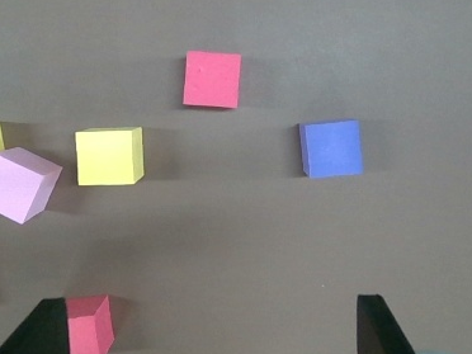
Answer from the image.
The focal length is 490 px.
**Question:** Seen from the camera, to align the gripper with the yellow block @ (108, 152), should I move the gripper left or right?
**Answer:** left

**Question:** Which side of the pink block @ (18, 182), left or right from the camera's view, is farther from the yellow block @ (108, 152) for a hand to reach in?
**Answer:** left

